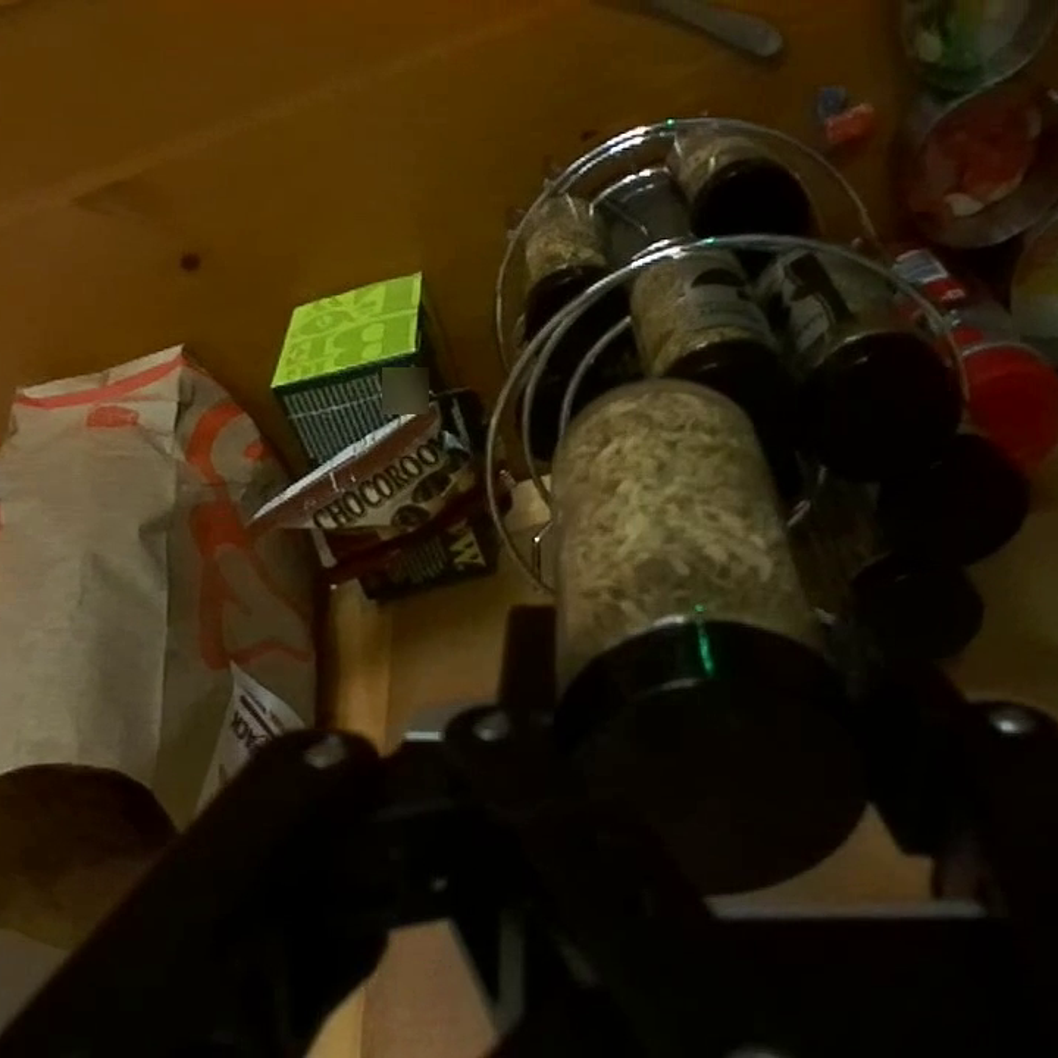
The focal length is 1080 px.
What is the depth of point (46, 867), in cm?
39.5
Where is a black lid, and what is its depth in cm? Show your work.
Pixel: (948, 509)
Endpoints: (892, 548), (1015, 468)
Size in pixels = √((1015 - 892)² + (548 - 468)²) = 147 px
Real size ≈ 4.4 cm
Distance = focal length · real size / size in pixels = 1080 · 4.4 / 147 = 32.3 cm
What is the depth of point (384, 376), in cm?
47.8
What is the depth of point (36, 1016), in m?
0.08
